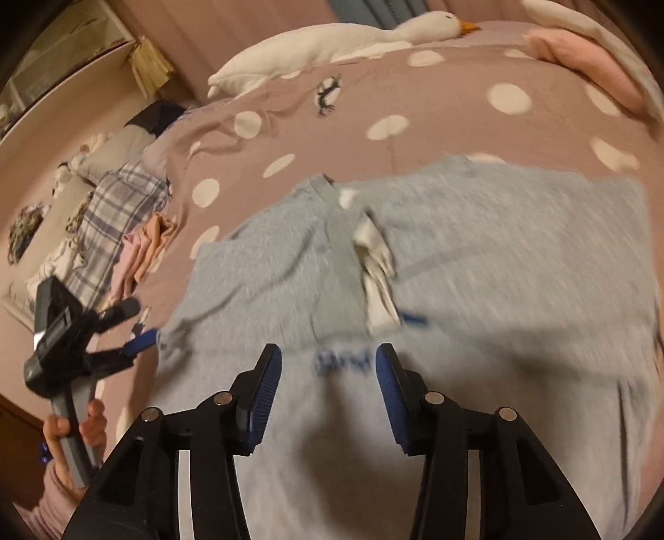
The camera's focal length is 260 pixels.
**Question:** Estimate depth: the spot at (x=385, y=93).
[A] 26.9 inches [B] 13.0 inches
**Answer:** B

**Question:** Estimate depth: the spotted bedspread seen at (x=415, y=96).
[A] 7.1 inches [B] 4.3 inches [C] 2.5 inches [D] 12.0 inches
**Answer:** D

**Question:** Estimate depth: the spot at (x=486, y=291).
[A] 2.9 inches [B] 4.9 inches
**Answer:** B

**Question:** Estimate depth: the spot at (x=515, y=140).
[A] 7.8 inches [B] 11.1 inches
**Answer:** A

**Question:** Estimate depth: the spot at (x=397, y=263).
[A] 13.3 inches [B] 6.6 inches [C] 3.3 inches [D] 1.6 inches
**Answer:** B

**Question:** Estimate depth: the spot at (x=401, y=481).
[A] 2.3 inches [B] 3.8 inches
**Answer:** B

